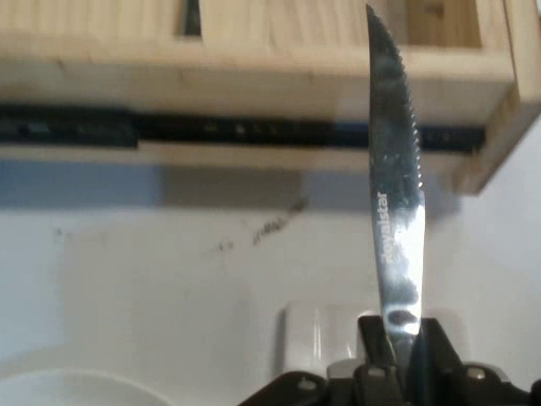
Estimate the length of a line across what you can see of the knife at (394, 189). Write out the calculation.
Actual size ≈ 1.4 cm
Opposite edges: (371, 191), (422, 188)
Size in the image = √((422 − 371)² + (191 − 188)²) = 51 px
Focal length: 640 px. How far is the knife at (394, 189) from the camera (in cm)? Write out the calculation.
Distance from the camera = focal length × actual size / size in the image = 640 × 1.4 / 51 = 17.6 cm
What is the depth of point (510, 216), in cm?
40.5
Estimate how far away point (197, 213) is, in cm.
39.1
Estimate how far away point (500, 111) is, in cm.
31.3
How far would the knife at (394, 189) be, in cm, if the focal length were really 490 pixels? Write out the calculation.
Distance from the camera = focal length × actual size / size in the image = 490 × 1.4 / 51 = 13.5 cm
